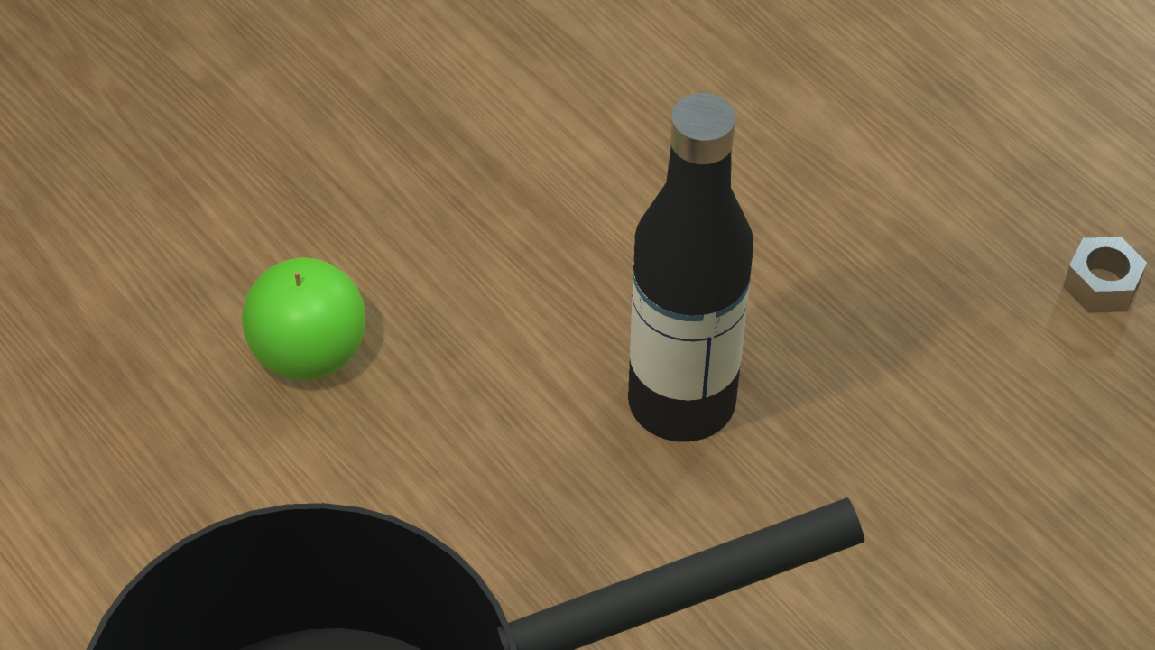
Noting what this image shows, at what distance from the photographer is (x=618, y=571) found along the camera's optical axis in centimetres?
116.8

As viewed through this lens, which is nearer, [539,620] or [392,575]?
[539,620]

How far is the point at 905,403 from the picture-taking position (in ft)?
4.04

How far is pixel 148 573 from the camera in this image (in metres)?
1.03

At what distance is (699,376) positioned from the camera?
1167 millimetres

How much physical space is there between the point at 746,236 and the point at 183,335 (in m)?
0.34

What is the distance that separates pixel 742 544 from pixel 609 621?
0.07 metres

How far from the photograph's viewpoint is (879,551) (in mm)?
1176

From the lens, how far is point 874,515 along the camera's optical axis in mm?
1189

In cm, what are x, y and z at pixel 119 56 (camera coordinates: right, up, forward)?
(-28.4, 16.7, 138.4)

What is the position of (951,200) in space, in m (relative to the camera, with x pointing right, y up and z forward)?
(0.221, 0.073, 1.319)

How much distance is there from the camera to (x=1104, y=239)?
1276 millimetres

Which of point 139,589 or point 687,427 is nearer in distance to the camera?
point 139,589

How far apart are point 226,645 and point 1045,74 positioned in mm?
619

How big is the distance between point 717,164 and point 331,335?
25.7 centimetres

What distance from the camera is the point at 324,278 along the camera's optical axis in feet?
3.96

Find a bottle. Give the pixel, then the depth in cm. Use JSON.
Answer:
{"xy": [690, 283], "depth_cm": 110.4}
